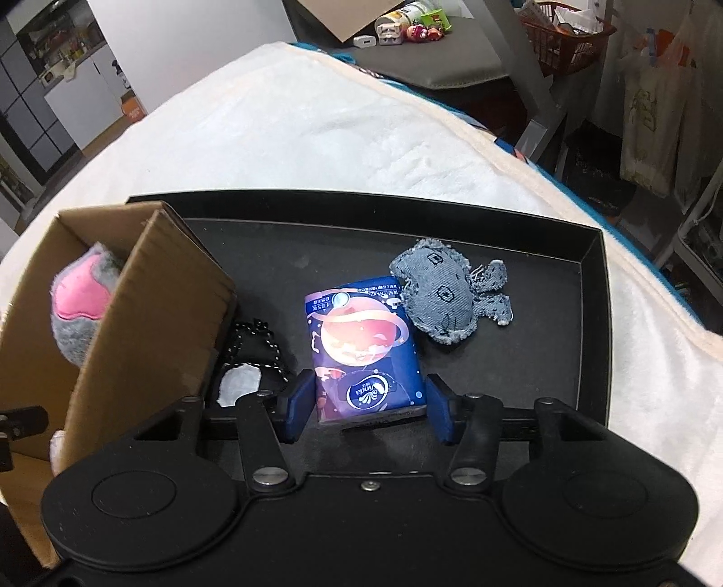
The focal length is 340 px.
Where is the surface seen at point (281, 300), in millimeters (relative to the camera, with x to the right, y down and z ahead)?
(-58, 1, 216)

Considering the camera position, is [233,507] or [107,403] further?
[107,403]

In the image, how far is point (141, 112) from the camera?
1492 millimetres

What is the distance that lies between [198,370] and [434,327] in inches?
5.26

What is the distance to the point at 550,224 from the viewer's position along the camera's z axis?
17.6 cm

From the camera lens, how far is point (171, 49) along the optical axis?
3.163 feet

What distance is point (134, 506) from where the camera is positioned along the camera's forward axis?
1.55 inches

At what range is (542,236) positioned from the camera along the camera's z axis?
0.185 meters

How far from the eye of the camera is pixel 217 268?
0.180 metres

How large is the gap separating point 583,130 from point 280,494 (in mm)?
740

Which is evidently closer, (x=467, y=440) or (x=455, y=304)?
(x=467, y=440)

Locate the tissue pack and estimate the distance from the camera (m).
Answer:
[366, 348], 0.136 m

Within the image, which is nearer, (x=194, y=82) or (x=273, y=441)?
(x=273, y=441)

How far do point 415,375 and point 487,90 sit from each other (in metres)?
0.463

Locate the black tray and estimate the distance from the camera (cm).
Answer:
[592, 289], 16.5 cm

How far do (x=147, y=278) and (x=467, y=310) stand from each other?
165mm

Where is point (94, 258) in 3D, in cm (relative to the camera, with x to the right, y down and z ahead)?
(-18.6, -2.7, 17.0)

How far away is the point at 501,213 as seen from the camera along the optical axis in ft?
0.600

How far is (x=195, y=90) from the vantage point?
0.510 meters
